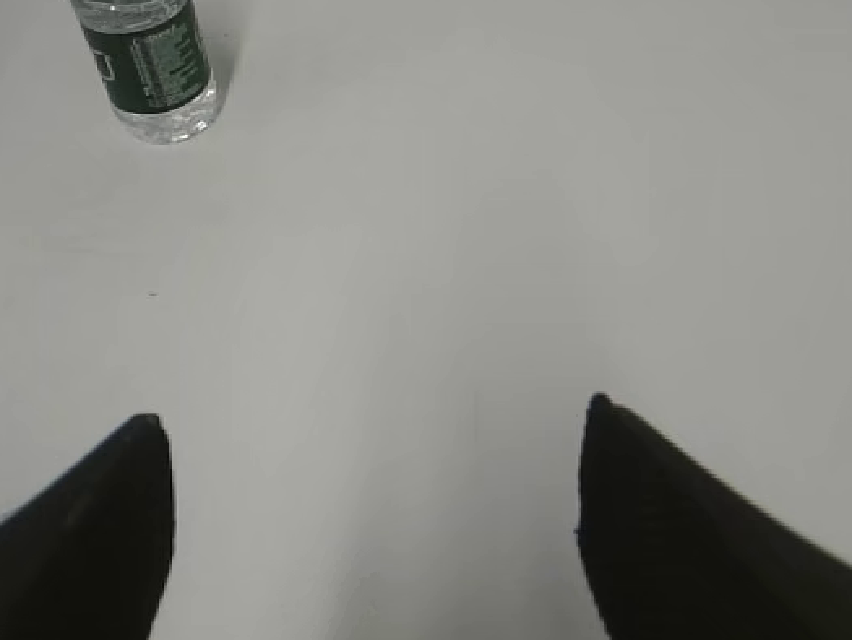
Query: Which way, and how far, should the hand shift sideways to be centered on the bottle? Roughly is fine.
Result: Looks like 4in to the left.
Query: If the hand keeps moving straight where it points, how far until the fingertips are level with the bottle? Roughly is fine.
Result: 13in forward.
